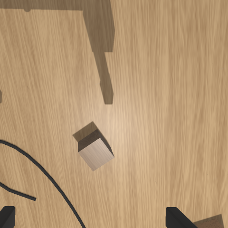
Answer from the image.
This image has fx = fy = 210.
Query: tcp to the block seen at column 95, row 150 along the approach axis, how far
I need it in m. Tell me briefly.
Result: 0.110 metres from the fingertips.
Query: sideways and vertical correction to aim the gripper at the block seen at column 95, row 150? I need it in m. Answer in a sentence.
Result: Move 0.012 metres to the right and 0.027 metres up.
